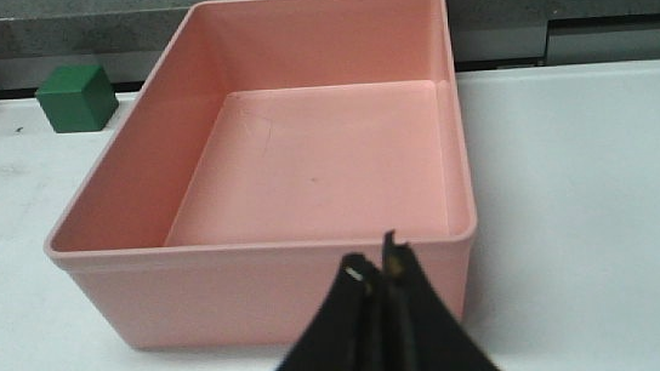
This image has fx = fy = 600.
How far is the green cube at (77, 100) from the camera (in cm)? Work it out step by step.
Physical size ≈ 7.1 cm
Opposite edges: (61, 67), (93, 130)
Apparent size = √((93 − 61)² + (130 − 67)²) = 71 px
Depth = focal length × physical size / apparent size = 600 × 7.1 / 71 = 60.0 cm
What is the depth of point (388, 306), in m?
0.09
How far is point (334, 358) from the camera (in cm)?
7.7
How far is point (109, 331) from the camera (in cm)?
40.8
